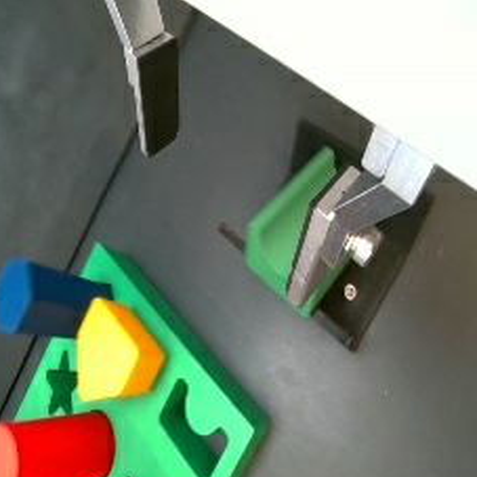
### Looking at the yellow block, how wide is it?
Just about 7.3cm.

